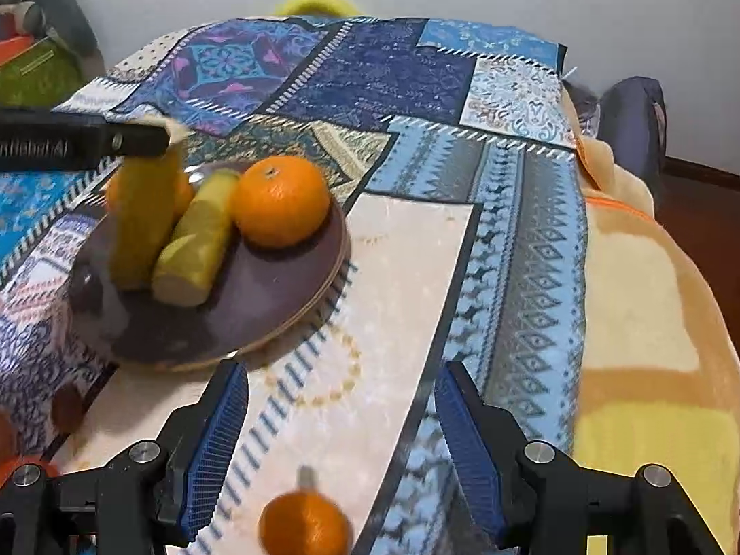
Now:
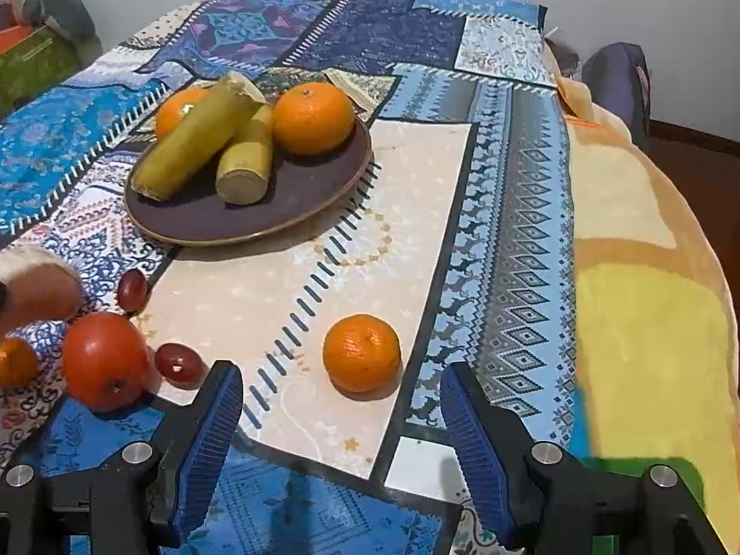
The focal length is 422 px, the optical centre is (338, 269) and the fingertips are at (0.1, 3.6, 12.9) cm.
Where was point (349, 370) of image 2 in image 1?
out of view
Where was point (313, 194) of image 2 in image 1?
[272, 302]
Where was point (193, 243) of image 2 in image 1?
[126, 365]
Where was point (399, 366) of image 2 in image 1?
[344, 551]
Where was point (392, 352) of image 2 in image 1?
[337, 536]
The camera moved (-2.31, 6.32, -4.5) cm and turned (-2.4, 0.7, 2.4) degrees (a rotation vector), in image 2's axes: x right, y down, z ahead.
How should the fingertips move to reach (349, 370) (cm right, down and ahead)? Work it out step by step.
Same point in image 1: out of view, so can't triangulate
Depth by eye ≈ 18.6 cm
Right of the camera = (x − centre x) × depth ÷ focal length = (349 − 338) × 18.6 ÷ 422 = 0.5 cm
Down from the camera = (y − centre y) × depth ÷ focal length = (370 − 269) × 18.6 ÷ 422 = 4.5 cm
Offset = (right, down, depth) − fingertips = (0.5, 4.5, 18.6) − (0.1, 3.6, 12.9) = (0.4, 0.9, 5.7) cm
Is that point where the fingertips would close? no
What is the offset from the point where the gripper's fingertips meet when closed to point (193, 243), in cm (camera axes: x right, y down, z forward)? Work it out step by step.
Same point in image 1: (126, 365)
Lens distortion: too large to triangulate
Depth by eye ≈ 24.6 cm
Right of the camera ≈ -8.8 cm
Down from the camera ≈ -1.6 cm
Offset = (right, down, depth) − fingertips = (-8.8, -1.6, 24.6) − (0.1, 3.6, 12.9) = (-8.9, -5.2, 11.7) cm
Is that point where the fingertips would close? no
